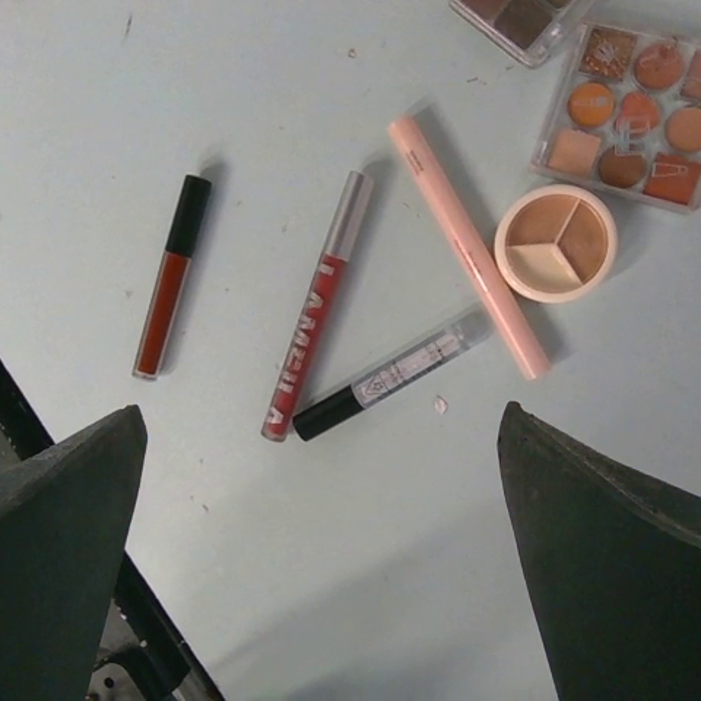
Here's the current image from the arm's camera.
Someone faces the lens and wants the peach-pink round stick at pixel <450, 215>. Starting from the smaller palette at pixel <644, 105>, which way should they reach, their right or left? right
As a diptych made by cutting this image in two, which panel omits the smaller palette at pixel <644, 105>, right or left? left
